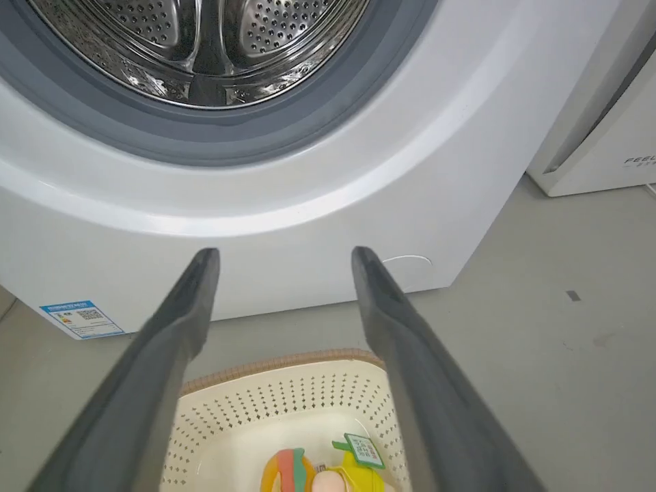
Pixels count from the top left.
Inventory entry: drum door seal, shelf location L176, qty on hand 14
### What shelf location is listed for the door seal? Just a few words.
Shelf location L176

### How far away from the viewer does the basket located at (275,404) sit, in cm? Just the number.
40.3

### How far does the surface at (5,268) lie from the point of view of this shot, in cm? Just the number.
33.0

### Is the surface at (397,246) more distant from the camera than 100cm?
No

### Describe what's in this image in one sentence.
Two dark gripper fingers reach over a cream perforated basket holding colorful soft-looking items, in front of a white front-loading washing machine on a grey floor.

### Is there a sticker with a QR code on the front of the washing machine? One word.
Yes

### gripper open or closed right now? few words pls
It's open

